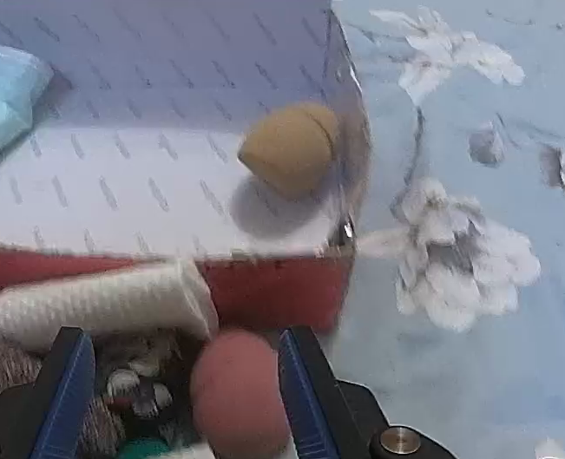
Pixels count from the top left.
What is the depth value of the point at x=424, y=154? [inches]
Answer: 10.8 inches.
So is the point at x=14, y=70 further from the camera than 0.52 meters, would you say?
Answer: Nope.
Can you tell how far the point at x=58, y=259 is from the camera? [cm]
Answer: 18.0 centimeters.
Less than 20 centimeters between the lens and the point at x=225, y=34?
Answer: Nope.
